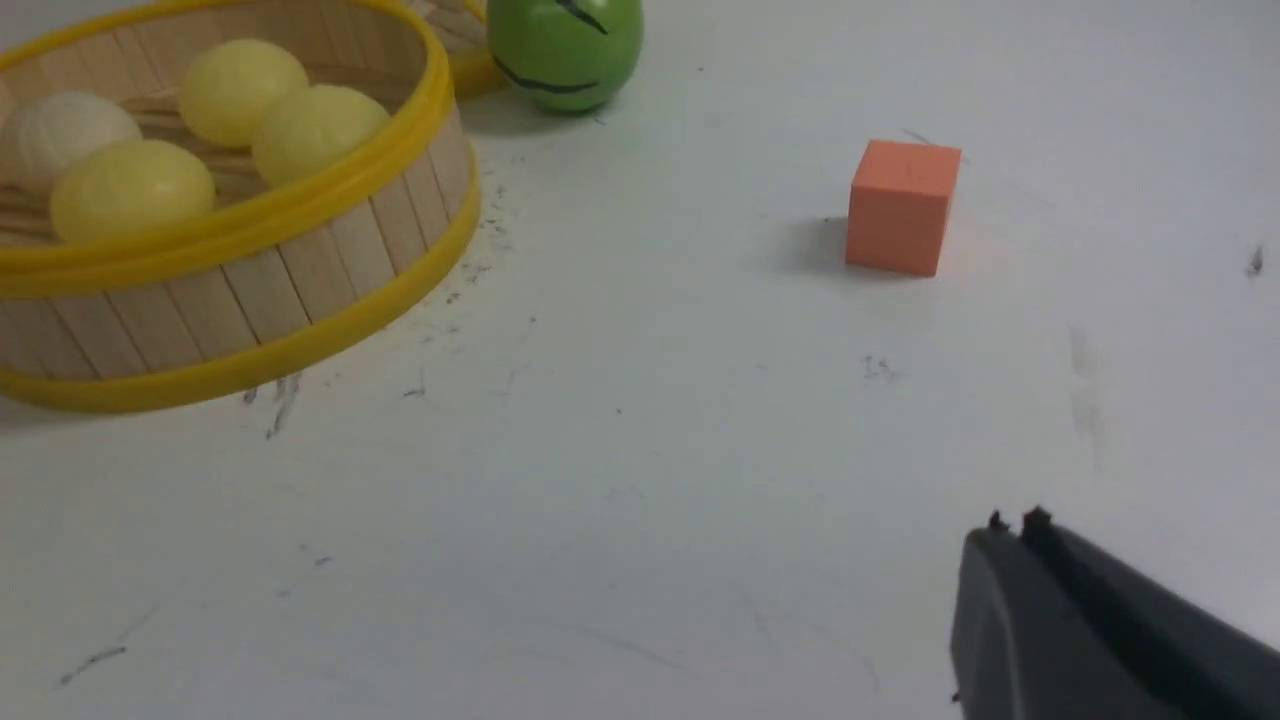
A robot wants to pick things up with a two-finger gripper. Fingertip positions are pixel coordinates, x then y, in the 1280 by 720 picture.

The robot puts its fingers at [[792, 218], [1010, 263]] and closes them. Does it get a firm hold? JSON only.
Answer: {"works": true}

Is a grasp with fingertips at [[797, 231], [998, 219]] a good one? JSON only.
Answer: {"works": true}

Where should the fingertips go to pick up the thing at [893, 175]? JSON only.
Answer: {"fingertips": [[827, 219], [978, 240]]}

